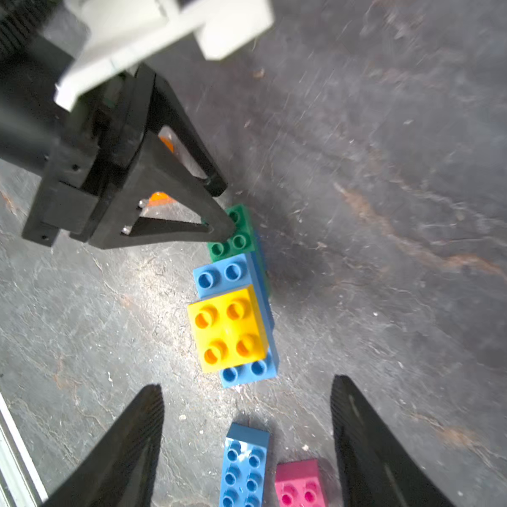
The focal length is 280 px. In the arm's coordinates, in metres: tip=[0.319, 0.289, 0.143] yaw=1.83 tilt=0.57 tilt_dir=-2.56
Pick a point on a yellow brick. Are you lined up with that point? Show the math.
Yellow brick: at (228, 324)
Going straight down, the gripper lands at: (262, 357)
Error right in the image ≈ -0.017 m
Error up in the image ≈ 0.016 m
Image right, in the arm's axes = (cos(yaw), sin(yaw)) = (cos(1.83), sin(1.83)) = (-0.256, 0.967)
Image up, in the arm's axes = (-sin(yaw), cos(yaw)) = (-0.967, -0.256)
Move = error right · image right + error up · image up = -0.017 · (-0.256, 0.967) + 0.016 · (-0.967, -0.256) = (-0.011, -0.021) m
Goal = tip + move = (0.319, 0.289) + (-0.011, -0.021) = (0.308, 0.268) m
Distance to move = √((-0.011)² + (-0.021)²) = 0.024 m
Lined up (within 0.02 m)? 0.024 ≥ 0.02, so no
